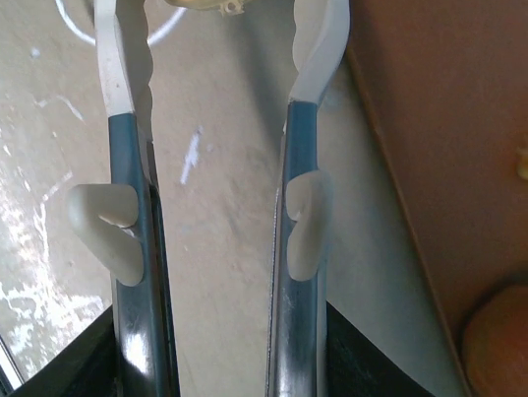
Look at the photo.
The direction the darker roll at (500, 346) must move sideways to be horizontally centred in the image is left.
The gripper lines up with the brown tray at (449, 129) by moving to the right.
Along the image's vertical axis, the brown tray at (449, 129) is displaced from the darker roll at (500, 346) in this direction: up.
